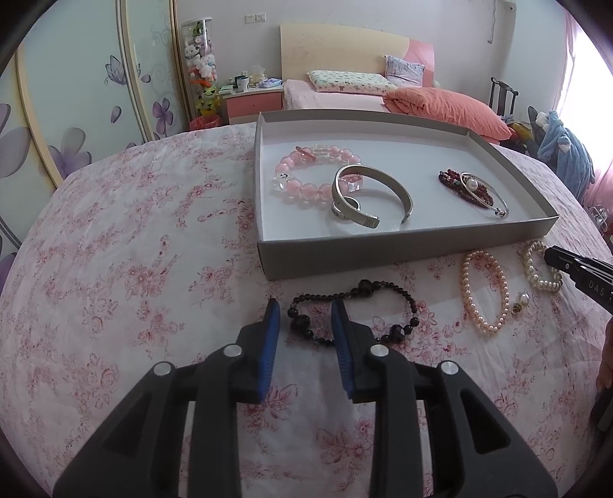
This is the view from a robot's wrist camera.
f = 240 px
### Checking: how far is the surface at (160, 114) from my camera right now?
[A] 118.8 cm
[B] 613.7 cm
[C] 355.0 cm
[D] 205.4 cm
A

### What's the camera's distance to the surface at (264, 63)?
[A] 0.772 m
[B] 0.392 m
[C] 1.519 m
C

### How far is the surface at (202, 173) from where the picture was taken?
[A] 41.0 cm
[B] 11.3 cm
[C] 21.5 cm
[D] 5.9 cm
C

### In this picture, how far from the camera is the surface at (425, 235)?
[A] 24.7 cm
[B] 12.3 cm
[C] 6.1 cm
B

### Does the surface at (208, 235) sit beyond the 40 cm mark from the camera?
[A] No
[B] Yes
A

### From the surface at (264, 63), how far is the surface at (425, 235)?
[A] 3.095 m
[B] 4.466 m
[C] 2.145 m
C

